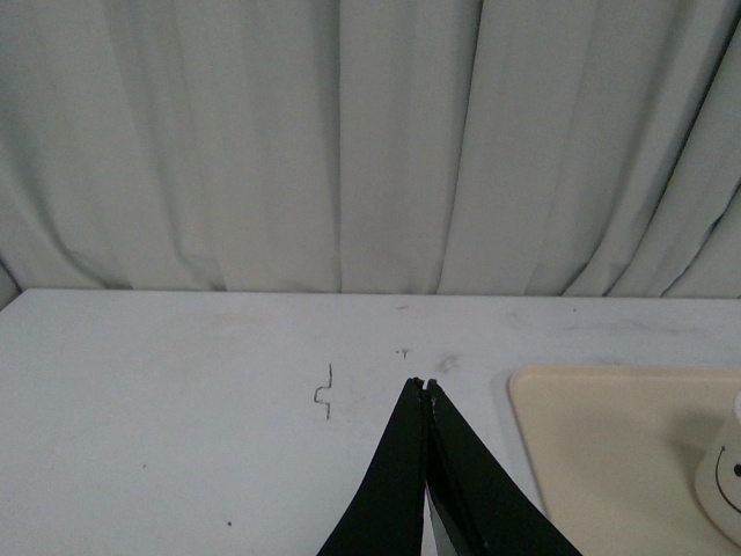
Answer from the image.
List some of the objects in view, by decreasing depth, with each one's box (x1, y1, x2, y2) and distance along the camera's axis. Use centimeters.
- gray curtain: [0, 0, 741, 297], 43.9 cm
- beige tray: [509, 366, 741, 556], 37.9 cm

